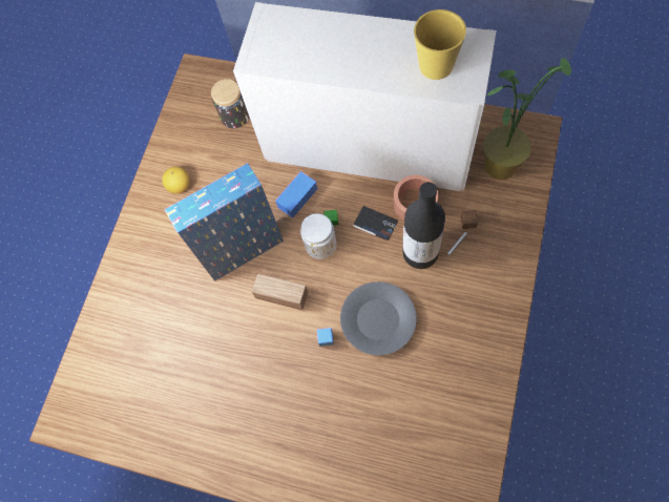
(1) For this image, determine the depth of the cup @ (438, 37). Answer in metres. Tell me briefly.
Solution: 1.18 m, roughly.
(2) I want the depth gap: how far behind the card @ (375, 223) is the surface at (218, 47)? Answer in metres. Tell me briefly.
Solution: The surface at (218, 47) is farther by 1.11 m.
(3) Which is closer to the camera if you compare the surface at (280, 178) and the surface at (408, 28)? Tell me briefly.
Solution: Pretty sure it's the surface at (408, 28).
